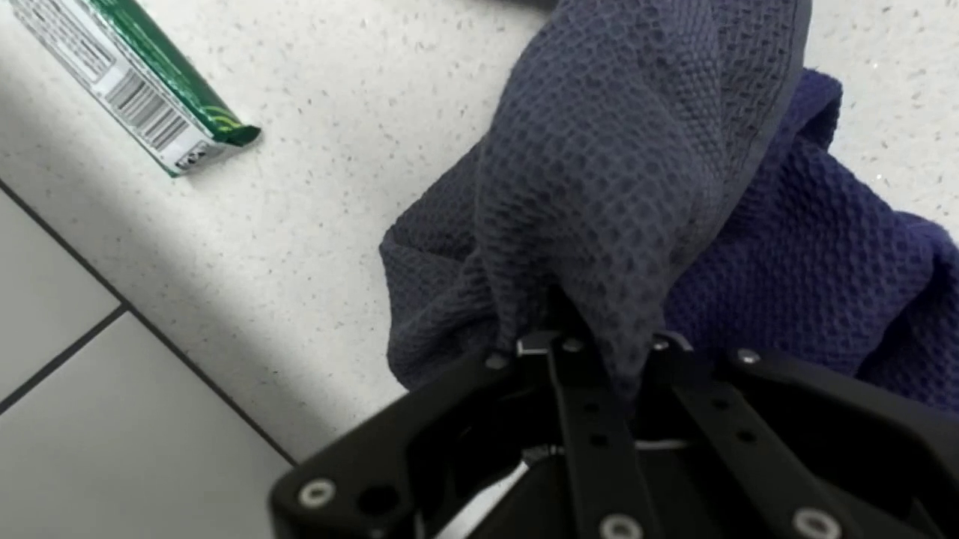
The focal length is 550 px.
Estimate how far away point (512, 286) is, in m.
0.141
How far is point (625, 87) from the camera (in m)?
0.132
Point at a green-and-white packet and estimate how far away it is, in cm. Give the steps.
Position in the image: (161, 97)
Endpoints: (99, 102), (166, 36)
Apparent size = √((166 - 99)² + (102 - 36)²) = 94 px
Physical size ≈ 4.3 cm
Depth = focal length × physical size / apparent size = 550 × 4.3 / 94 = 25.2 cm
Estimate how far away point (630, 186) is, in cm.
12.3
